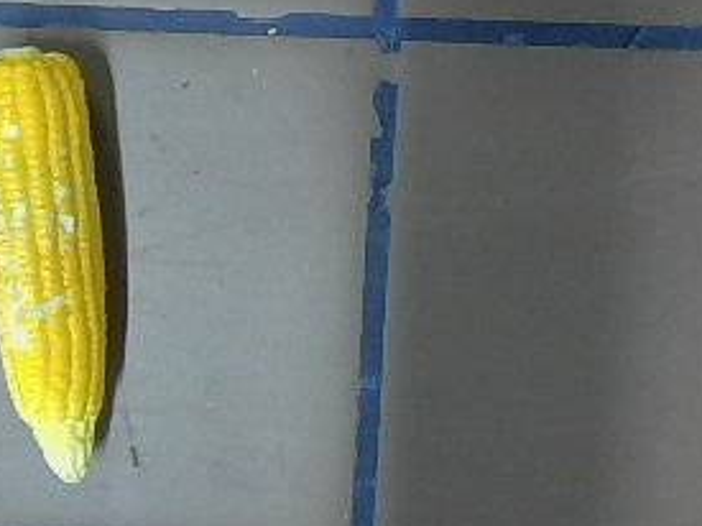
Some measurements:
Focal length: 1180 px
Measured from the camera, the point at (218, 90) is 19.2 inches away.
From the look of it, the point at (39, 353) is 18.5 inches from the camera.
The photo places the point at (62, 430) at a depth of 19.2 inches.
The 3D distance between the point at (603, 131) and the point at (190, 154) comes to 6.8 inches.
